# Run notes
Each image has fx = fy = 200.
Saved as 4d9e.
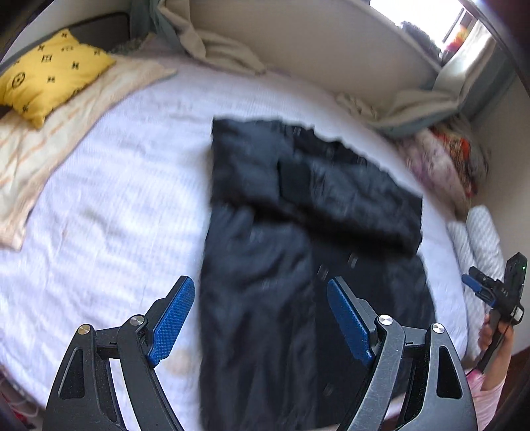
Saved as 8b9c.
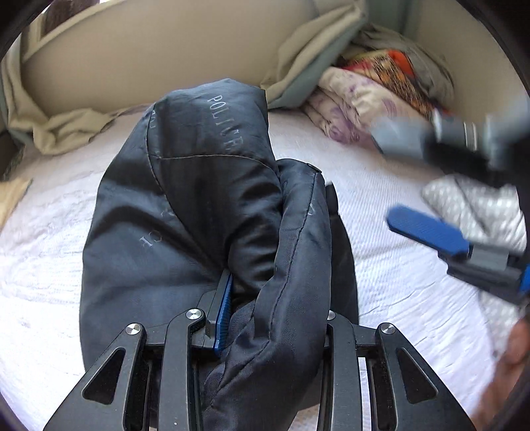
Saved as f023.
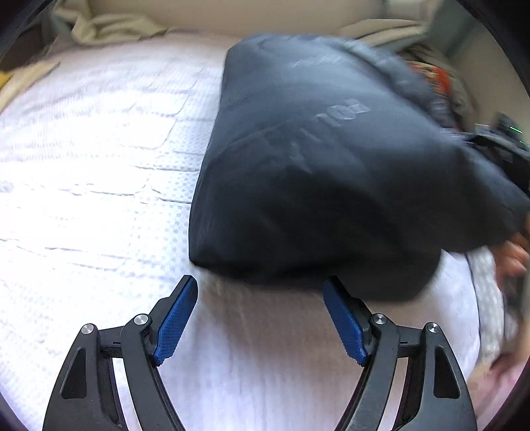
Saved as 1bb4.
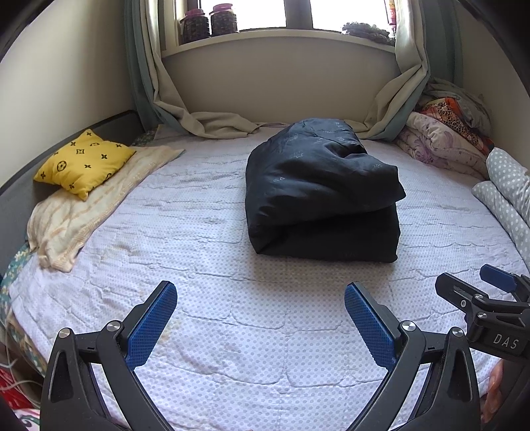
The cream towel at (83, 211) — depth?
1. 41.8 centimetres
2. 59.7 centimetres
1.
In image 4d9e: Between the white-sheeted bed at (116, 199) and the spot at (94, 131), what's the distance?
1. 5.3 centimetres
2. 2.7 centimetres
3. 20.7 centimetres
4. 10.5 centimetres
3.
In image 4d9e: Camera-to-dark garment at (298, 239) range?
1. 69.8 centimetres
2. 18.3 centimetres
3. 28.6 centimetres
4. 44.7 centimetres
3.
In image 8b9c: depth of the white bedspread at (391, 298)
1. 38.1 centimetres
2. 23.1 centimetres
2.
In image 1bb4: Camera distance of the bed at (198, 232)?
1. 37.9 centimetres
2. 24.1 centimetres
1.
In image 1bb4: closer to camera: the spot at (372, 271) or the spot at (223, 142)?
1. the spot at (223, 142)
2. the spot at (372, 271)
2.
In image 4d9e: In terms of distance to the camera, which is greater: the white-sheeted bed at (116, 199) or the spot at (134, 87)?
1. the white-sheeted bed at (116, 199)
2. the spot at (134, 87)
2.
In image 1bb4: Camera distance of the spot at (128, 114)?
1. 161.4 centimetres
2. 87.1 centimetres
2.
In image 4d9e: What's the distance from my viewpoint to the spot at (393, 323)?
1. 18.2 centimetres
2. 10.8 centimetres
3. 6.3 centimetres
3.
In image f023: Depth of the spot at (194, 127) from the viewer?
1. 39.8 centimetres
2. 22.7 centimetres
2.
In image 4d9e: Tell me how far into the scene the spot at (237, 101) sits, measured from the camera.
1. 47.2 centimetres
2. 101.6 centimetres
1.
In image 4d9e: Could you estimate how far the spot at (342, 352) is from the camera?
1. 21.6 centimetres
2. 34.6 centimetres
1.
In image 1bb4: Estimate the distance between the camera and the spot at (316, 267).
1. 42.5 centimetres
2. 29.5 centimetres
2.
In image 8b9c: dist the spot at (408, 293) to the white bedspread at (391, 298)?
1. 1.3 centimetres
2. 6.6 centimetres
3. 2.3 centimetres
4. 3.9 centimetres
4.
